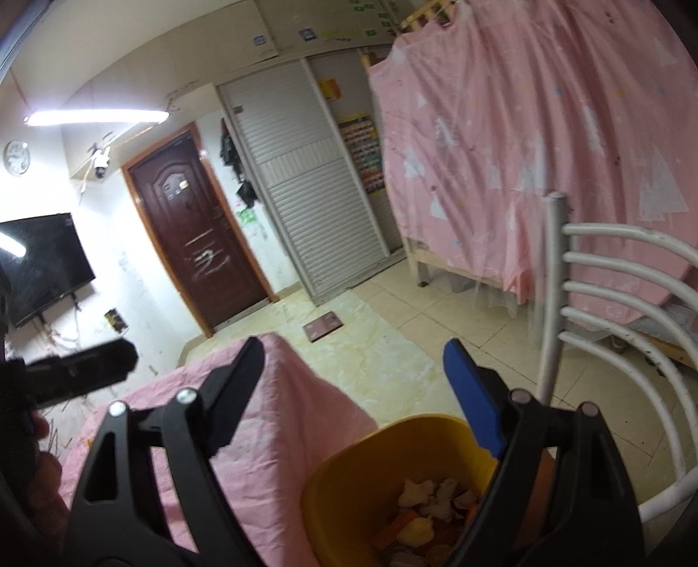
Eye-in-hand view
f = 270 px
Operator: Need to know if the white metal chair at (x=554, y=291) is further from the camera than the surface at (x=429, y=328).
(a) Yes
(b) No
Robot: b
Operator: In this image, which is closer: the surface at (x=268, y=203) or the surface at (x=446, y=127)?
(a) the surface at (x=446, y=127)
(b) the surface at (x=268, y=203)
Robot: a
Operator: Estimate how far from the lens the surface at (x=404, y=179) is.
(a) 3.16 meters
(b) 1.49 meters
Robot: b
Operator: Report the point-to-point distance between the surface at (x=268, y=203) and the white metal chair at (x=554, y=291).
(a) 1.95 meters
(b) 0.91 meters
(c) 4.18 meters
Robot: a
